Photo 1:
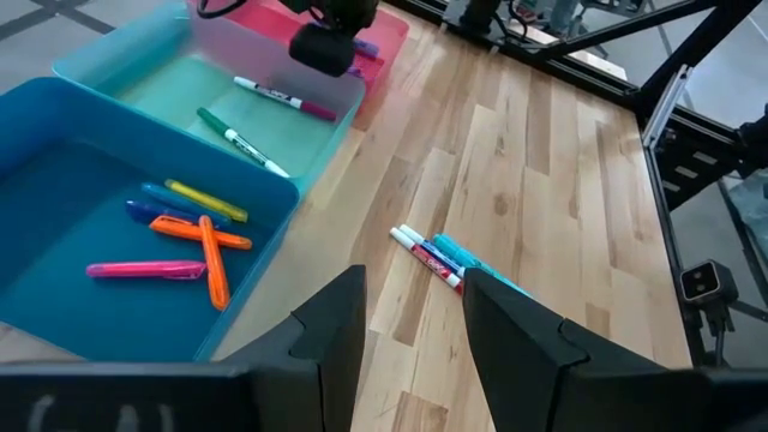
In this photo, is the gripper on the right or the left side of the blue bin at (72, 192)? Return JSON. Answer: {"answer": "right"}
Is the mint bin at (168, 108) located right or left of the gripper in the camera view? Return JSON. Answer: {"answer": "left"}
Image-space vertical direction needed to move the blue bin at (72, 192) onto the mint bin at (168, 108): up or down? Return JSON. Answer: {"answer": "up"}
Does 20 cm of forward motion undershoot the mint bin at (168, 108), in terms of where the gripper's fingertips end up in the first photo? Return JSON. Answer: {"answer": true}
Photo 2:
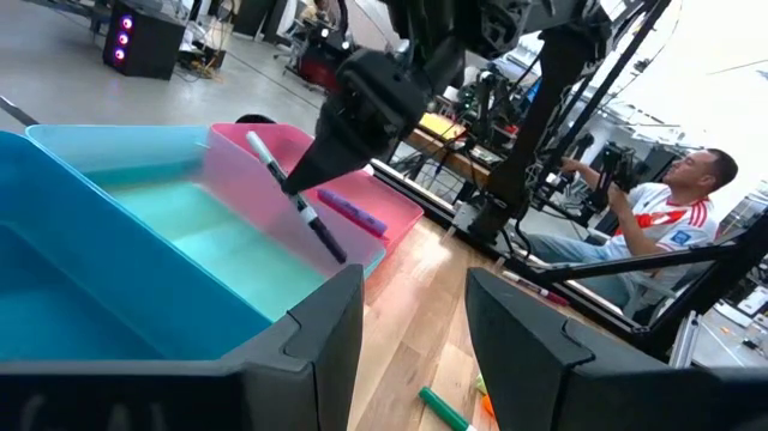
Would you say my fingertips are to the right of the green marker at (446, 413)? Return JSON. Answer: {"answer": false}
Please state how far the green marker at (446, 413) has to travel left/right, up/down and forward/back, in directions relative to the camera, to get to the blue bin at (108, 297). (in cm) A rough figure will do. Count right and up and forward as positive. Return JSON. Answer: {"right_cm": -24, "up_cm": 11, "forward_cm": -6}
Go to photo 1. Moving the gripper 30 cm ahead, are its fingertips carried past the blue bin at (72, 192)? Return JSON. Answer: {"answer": true}
